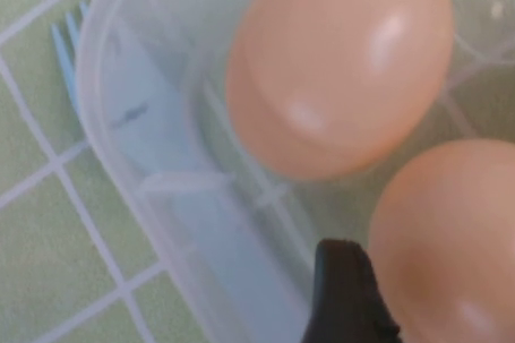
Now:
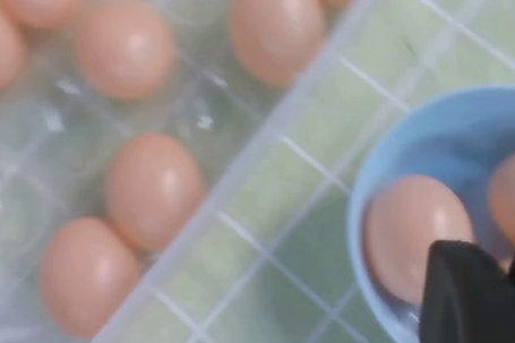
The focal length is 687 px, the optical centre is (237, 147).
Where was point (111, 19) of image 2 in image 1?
out of view
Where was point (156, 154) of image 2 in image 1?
out of view
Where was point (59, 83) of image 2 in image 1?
out of view
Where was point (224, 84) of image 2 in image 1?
out of view
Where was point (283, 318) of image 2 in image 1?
out of view
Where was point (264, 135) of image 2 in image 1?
out of view
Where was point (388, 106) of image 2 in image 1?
out of view
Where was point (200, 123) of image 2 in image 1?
out of view
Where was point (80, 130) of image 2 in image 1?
out of view
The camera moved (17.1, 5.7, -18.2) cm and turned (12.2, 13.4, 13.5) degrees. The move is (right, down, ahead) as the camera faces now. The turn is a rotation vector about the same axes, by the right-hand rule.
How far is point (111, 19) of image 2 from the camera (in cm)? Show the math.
Same point in image 1: out of view, so can't triangulate
Estimated depth ≈ 30.4 cm
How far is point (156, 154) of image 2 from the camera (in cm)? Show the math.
Same point in image 1: out of view, so can't triangulate
Estimated depth ≈ 29.6 cm
